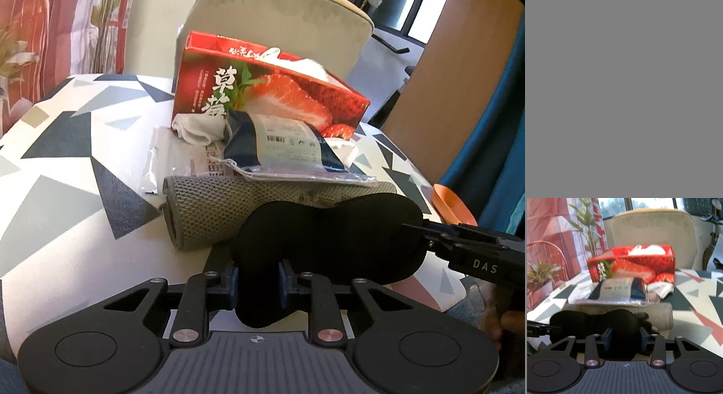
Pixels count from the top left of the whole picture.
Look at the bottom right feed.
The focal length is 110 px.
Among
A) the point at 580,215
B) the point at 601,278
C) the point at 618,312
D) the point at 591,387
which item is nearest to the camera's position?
the point at 591,387

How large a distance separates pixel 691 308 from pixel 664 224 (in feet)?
1.24

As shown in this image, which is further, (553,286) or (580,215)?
(580,215)

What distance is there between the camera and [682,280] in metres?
0.43

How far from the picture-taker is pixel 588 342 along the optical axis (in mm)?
76

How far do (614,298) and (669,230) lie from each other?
401mm

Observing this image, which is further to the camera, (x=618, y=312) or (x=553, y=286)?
(x=553, y=286)

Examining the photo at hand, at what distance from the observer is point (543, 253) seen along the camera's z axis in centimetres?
46.4

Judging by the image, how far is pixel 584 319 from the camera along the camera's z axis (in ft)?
0.64

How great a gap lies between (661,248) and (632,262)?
0.15 metres

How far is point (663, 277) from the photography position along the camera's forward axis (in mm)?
330

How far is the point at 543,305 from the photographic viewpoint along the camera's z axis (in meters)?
0.42

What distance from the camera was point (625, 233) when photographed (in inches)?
19.92

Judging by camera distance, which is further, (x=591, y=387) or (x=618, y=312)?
(x=618, y=312)

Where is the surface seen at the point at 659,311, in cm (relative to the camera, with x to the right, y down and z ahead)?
(6.7, 3.0, 20.8)

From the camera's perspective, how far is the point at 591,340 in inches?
3.10

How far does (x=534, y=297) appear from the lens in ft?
1.48

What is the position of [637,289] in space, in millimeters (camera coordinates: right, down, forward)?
(33, -15, 291)

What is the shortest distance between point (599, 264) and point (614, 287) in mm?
124

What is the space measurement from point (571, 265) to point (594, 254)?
0.25 m

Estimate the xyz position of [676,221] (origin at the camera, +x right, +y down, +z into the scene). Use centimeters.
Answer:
(22.4, -33.3, 37.5)

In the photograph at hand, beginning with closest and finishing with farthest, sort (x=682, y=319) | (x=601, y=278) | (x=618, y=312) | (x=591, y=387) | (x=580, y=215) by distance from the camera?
(x=591, y=387)
(x=618, y=312)
(x=682, y=319)
(x=601, y=278)
(x=580, y=215)

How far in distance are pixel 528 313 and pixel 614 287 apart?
45.5cm
